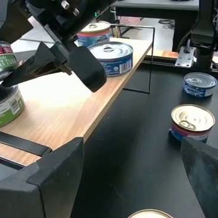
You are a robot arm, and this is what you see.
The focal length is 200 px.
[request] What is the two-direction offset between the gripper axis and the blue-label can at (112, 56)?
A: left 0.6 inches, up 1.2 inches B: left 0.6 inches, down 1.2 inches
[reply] A
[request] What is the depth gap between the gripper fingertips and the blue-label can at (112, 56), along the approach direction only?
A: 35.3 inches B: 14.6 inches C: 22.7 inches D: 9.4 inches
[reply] D
